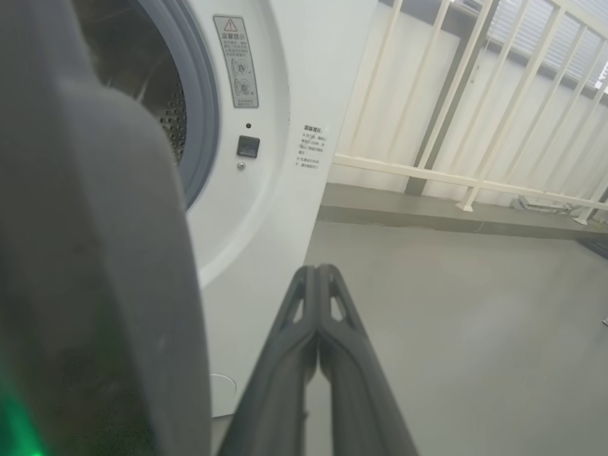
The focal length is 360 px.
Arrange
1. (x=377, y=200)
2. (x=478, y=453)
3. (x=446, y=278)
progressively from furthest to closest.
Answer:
(x=377, y=200), (x=446, y=278), (x=478, y=453)

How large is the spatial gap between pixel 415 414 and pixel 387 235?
2.453 ft

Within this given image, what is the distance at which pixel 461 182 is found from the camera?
1534 mm

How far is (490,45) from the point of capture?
1189 mm

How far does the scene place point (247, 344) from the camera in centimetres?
51.2

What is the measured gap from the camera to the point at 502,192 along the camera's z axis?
1698mm

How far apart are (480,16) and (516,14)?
153 millimetres

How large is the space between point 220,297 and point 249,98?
237mm

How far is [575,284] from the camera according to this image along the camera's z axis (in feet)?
4.562

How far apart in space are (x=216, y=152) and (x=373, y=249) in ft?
3.065

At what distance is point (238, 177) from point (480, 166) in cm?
141.1

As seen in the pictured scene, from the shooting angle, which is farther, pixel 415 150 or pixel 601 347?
pixel 415 150

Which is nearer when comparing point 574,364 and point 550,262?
point 574,364

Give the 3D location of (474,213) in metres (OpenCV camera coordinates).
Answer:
(0.774, -0.062, 1.595)

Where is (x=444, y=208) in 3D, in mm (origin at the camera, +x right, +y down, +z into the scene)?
(628, -84, 1583)

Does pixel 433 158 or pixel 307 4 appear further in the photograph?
pixel 433 158

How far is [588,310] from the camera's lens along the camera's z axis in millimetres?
1222

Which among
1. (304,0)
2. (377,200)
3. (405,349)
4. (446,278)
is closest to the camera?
(304,0)

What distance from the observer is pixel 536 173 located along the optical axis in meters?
1.663

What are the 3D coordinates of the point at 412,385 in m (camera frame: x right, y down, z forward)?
(0.225, 0.329, 0.753)

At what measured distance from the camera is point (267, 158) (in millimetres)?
387

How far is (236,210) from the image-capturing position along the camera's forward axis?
40.8 centimetres

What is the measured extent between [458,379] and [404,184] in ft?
3.301
